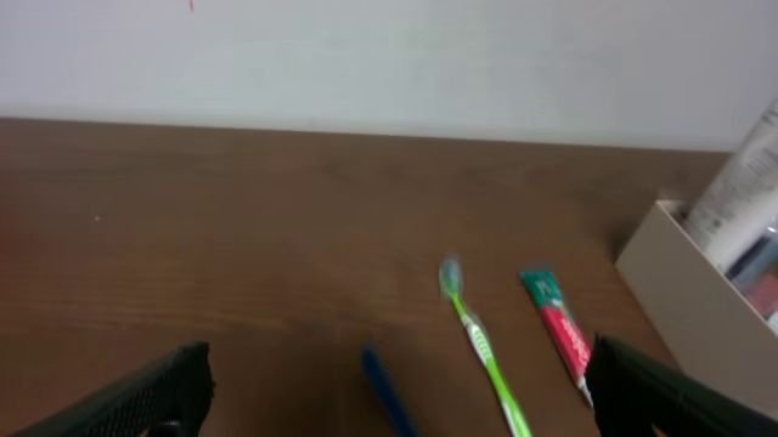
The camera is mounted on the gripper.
[INFO] lateral move to align with the toothpaste @ column 539, row 281: right 0.148 m
[INFO] required lateral move for the tube @ column 736, row 208: right
[INFO] finger-to-toothbrush @ column 450, row 277 gap: 0.287 m
